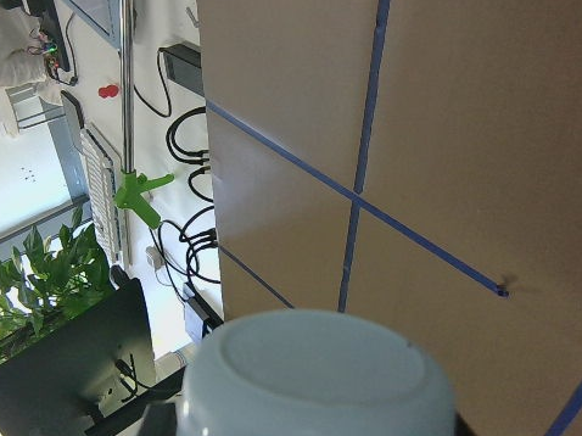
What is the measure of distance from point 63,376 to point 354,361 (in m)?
0.987

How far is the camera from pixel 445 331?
1.780 feet

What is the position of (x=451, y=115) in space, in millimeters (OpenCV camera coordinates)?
(117, -75, 423)

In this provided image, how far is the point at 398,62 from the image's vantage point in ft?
1.431

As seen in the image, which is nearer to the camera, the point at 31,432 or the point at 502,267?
the point at 502,267

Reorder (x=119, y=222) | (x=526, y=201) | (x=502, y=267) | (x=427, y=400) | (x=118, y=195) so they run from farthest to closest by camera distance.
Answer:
(x=119, y=222) → (x=118, y=195) → (x=502, y=267) → (x=526, y=201) → (x=427, y=400)

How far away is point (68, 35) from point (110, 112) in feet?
0.544

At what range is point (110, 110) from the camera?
1.083 meters

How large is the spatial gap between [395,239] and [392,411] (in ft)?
1.431

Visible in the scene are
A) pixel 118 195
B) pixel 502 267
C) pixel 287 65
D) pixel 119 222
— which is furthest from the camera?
pixel 119 222

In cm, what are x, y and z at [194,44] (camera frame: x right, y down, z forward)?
(-13.2, -23.6, 76.5)

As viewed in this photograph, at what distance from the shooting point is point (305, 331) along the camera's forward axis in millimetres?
127

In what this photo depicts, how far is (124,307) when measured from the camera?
100.8cm

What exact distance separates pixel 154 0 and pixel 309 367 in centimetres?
77.7

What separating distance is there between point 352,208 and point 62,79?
2.900ft

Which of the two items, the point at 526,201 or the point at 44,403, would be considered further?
the point at 44,403

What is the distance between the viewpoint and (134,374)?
1139 mm

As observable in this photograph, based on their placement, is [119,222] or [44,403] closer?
[44,403]

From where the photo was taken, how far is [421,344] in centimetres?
57.7

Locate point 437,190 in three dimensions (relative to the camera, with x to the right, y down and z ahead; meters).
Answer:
(0.118, -0.022, 0.467)

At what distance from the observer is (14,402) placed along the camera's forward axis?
3.004 feet

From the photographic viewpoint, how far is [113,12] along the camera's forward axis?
828 millimetres

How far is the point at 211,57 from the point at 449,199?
309 mm
